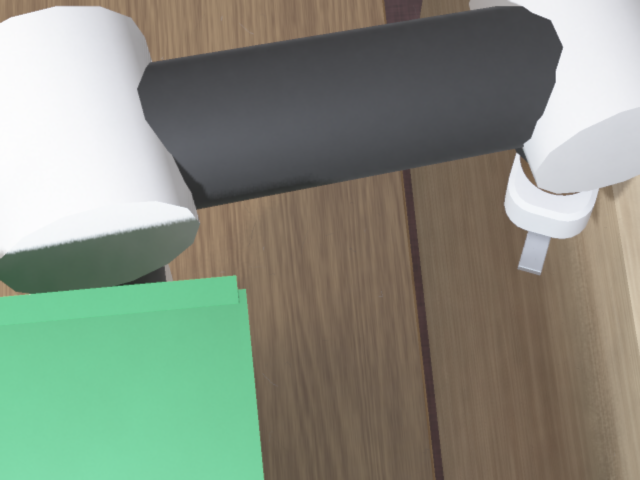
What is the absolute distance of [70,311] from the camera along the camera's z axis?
64.3cm

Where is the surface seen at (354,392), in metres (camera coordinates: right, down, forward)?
(0.025, 0.111, 1.127)

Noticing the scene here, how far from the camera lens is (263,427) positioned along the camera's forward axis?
1.116 meters

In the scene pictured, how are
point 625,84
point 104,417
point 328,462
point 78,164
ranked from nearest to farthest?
point 104,417 < point 78,164 < point 625,84 < point 328,462

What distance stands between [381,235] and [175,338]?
0.547 meters

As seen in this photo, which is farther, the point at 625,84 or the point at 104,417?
the point at 625,84

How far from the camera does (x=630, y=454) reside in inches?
40.25

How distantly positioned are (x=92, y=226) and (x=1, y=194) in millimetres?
44

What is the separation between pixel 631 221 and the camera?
101.7cm

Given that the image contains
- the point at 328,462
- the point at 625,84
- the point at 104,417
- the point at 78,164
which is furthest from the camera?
the point at 328,462

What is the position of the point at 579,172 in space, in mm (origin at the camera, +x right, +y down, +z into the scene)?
(135, -35, 807)

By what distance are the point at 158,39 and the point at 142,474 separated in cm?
67.0

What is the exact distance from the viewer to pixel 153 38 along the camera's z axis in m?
1.236

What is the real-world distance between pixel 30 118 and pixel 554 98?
0.257 meters

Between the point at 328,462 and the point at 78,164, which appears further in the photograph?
the point at 328,462

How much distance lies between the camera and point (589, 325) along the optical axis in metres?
1.121

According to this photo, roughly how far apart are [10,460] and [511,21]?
33.2 centimetres

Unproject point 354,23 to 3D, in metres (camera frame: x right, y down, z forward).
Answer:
(0.028, -0.173, 1.245)

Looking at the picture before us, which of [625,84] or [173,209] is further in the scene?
[625,84]

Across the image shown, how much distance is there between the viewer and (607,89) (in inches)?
29.73

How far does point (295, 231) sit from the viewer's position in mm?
1175

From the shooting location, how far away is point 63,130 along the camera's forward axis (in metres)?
0.688

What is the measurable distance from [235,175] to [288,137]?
31 millimetres
